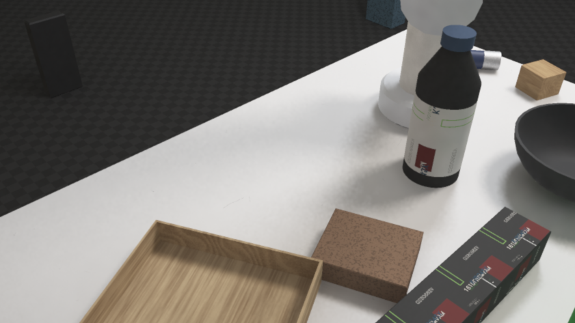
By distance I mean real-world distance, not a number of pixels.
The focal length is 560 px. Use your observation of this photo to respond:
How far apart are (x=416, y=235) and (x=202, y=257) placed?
192 millimetres

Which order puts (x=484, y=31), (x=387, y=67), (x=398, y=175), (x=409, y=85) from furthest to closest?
(x=484, y=31) → (x=387, y=67) → (x=409, y=85) → (x=398, y=175)

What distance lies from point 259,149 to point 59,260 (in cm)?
24.3

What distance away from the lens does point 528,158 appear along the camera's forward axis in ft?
1.79

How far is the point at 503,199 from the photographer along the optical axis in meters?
0.57

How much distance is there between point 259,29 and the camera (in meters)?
2.34

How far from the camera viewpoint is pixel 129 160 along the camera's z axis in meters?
0.62

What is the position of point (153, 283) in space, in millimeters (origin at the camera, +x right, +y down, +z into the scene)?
(-115, 105, 475)

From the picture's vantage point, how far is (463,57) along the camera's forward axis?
1.671ft

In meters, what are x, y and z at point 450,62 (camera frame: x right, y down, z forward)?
(0.150, -0.091, 0.511)

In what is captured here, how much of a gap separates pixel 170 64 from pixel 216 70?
0.18 metres

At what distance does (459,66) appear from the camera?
0.51 metres

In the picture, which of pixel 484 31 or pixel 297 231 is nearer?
pixel 297 231

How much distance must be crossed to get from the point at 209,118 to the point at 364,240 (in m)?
1.36

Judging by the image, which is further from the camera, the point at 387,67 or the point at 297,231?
the point at 387,67

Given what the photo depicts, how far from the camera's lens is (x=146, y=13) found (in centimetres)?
246.6

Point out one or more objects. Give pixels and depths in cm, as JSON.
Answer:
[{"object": "block", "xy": [540, 79], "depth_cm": 70.9}, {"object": "battery", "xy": [487, 59], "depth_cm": 77.3}, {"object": "bottle", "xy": [443, 110], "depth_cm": 52.6}, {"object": "box", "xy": [368, 255], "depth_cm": 47.5}]

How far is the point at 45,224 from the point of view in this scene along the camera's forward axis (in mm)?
536
